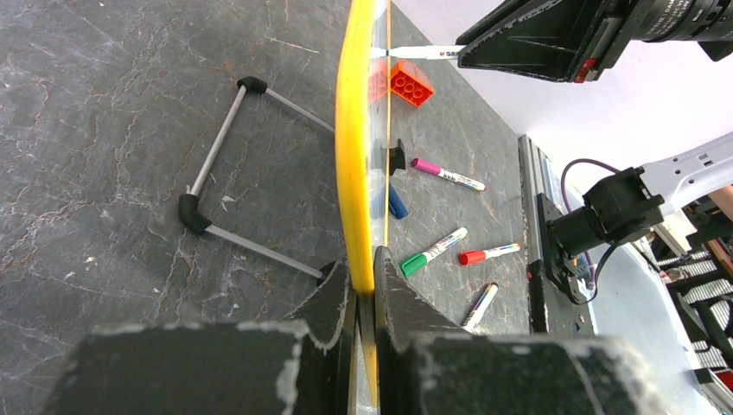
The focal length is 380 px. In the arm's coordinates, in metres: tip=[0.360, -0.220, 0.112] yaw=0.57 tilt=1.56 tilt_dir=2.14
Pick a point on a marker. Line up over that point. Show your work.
Marker: at (421, 258)
Going straight down, the gripper lands at: (261, 334)
Offset right in the image ≈ 0.131 m
Offset up in the image ≈ 0.095 m
Image right, in the arm's axes = (cos(yaw), sin(yaw)) = (cos(0.57), sin(0.57)) = (0.842, 0.540)
Image up, in the arm's axes = (-sin(yaw), cos(yaw)) = (-0.540, 0.842)
Move = offset right * image right + offset up * image up = 0.131 * (0.842, 0.540) + 0.095 * (-0.540, 0.842) = (0.059, 0.151) m
New position = tip + move = (0.360, -0.220) + (0.059, 0.151) = (0.419, -0.069) m
Distance to move = sqrt(0.059^2 + 0.151^2) = 0.162 m
Lined up before the move (within 0.02 m)? 0.162 >= 0.02, so no
